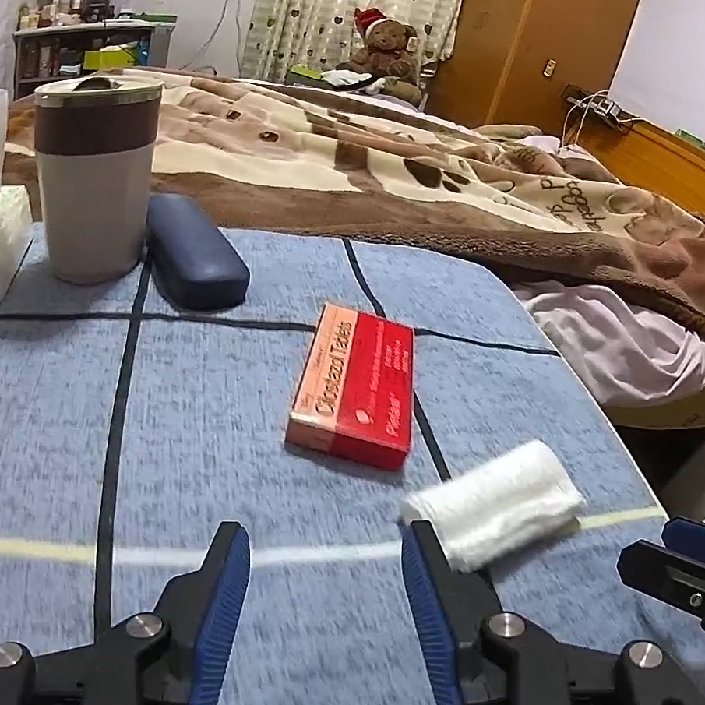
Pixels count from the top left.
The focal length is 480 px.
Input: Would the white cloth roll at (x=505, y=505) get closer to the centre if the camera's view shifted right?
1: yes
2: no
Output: 1
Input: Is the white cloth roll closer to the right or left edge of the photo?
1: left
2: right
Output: 2
